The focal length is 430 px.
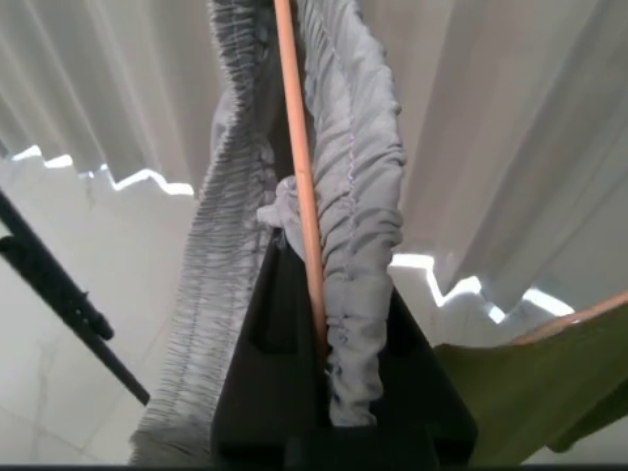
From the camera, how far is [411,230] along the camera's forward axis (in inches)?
49.82

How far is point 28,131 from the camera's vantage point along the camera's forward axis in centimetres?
153.6

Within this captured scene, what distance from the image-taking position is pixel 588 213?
0.954 meters

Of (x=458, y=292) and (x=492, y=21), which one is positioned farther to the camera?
(x=458, y=292)

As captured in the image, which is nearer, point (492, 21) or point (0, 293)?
point (492, 21)

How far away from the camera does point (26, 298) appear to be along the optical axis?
1.253m

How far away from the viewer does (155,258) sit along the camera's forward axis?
137.0 cm

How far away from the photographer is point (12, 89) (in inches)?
54.19

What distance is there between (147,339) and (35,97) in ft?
3.003

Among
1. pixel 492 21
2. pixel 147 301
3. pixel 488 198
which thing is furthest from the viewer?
pixel 147 301

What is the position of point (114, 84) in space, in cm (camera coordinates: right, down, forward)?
(-61.9, -47.0, 126.0)

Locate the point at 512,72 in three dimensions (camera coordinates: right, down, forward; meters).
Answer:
(0.369, -0.305, 0.815)

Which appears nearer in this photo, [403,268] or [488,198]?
[488,198]

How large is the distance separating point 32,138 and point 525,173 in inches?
66.51

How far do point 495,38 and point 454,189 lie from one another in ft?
1.262

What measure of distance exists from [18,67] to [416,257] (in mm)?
1398

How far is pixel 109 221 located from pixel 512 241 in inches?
50.52

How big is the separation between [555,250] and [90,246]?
138.0 cm

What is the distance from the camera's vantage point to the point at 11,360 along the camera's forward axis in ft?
3.707

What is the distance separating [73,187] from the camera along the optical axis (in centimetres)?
155.1

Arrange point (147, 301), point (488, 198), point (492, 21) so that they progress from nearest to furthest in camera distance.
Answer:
point (492, 21), point (488, 198), point (147, 301)

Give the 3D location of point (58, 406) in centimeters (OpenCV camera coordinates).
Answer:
(-67.9, 45.5, 106.2)

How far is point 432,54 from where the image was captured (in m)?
0.847
